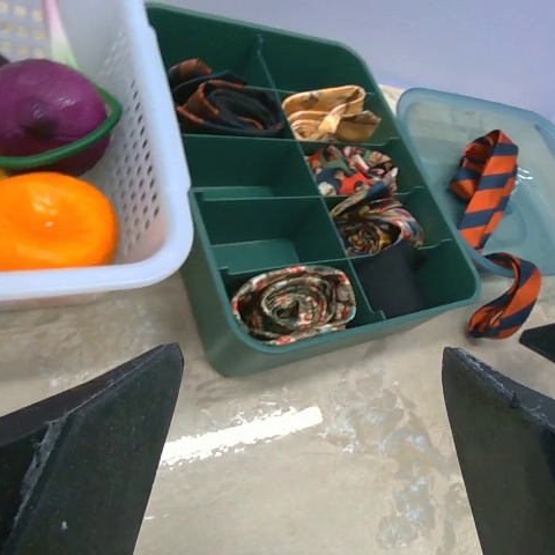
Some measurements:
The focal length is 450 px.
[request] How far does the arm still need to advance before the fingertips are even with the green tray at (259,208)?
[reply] 20.1 cm or so.
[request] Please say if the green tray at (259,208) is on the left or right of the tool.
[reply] Left.
